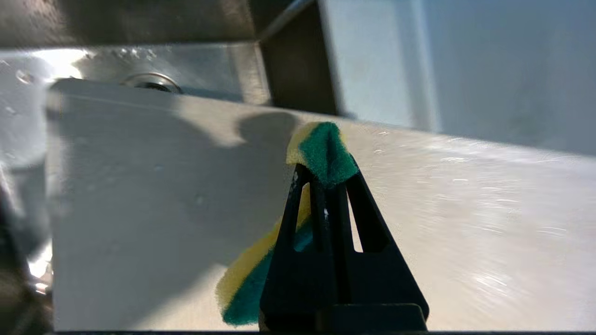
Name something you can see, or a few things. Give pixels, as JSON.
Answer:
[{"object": "sponge", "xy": [326, 149]}]

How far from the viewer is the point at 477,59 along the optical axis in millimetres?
476

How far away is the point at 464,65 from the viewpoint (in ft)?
1.622

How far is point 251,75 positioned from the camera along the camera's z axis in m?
0.649

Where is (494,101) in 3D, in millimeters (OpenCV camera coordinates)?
(309, -113, 471)

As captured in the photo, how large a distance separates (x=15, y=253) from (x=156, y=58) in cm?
39.6

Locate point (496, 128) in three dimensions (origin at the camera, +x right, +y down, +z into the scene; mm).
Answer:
(316, -71, 478)

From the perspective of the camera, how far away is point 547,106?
0.419 m

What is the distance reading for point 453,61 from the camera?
50.6 cm

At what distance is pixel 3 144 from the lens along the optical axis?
460 mm

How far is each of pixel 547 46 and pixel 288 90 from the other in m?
0.409

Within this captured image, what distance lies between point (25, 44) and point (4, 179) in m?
0.217

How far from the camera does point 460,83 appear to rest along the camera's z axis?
1.661 feet

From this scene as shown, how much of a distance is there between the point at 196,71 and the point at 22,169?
0.335 metres

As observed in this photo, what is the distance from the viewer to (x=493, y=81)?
1.526ft
